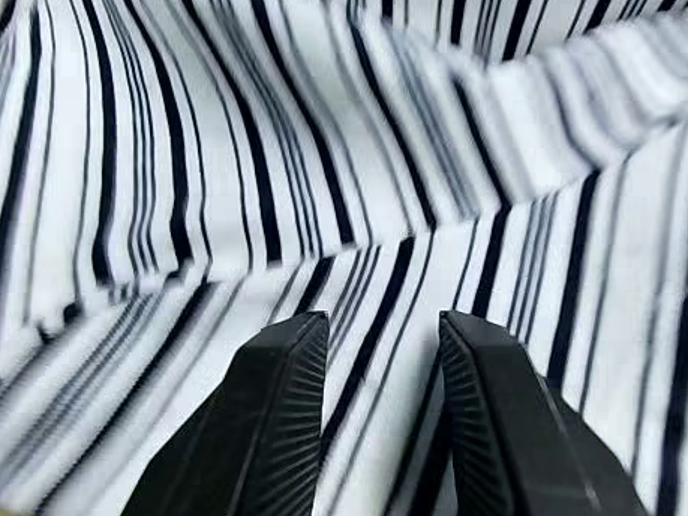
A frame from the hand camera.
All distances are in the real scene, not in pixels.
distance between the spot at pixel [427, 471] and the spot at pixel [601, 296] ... 60 mm
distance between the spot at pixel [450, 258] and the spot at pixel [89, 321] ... 94 mm
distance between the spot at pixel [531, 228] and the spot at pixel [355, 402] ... 66 mm
